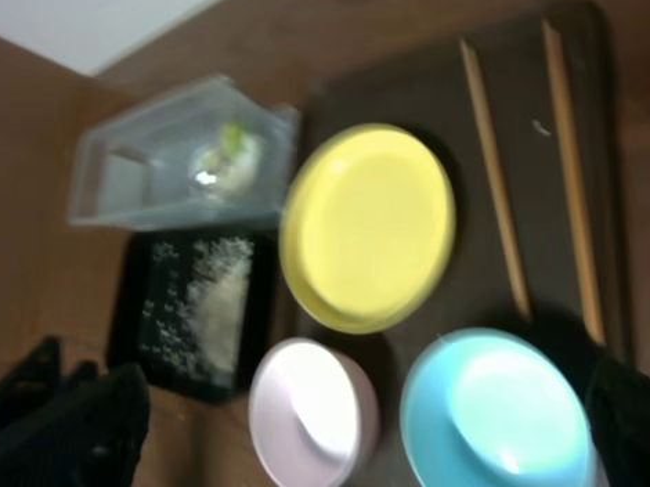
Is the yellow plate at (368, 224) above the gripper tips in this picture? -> yes
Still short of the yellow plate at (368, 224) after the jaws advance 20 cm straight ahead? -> yes
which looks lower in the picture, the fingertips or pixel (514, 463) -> pixel (514, 463)
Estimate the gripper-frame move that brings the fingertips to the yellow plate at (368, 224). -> right: 0.6 cm, down: 9.3 cm and forward: 31.4 cm
